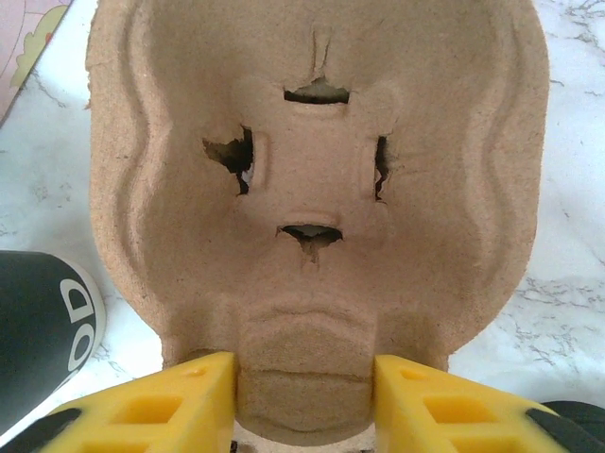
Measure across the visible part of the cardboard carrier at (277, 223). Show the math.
Real size ~ 10.4 cm
Endpoints: (92, 223), (535, 223)
Size in pixels = 535 - 92 = 443 px
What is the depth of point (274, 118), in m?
0.13
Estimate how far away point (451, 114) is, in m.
0.10
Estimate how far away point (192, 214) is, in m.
0.11
